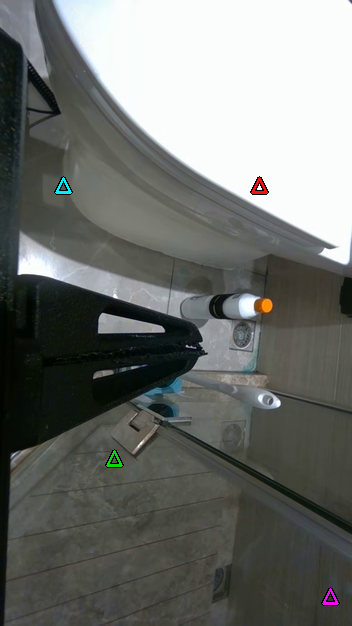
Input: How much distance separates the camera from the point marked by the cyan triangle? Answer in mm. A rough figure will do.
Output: ~734 millimetres
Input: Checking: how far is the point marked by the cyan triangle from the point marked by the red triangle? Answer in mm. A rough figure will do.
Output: ~491 millimetres
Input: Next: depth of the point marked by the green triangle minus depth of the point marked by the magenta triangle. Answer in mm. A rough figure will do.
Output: ~239 millimetres
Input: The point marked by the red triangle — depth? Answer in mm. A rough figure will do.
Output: ~442 millimetres
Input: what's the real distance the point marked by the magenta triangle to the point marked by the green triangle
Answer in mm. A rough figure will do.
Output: ~318 millimetres
